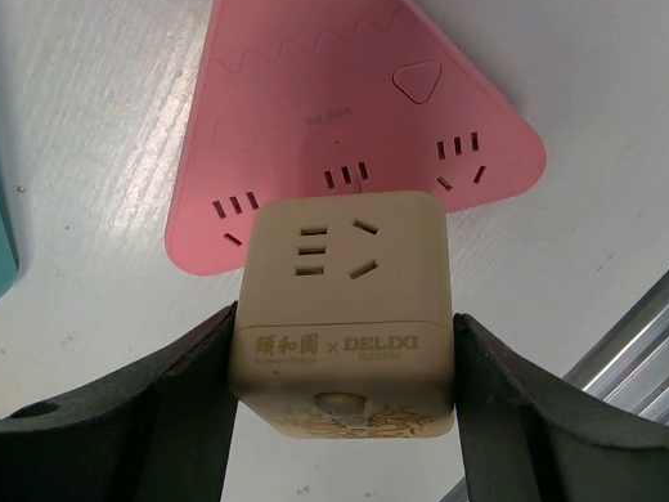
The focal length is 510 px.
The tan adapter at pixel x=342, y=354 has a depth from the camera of 11.7 centimeters.
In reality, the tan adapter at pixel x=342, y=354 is 5.4 centimeters wide.
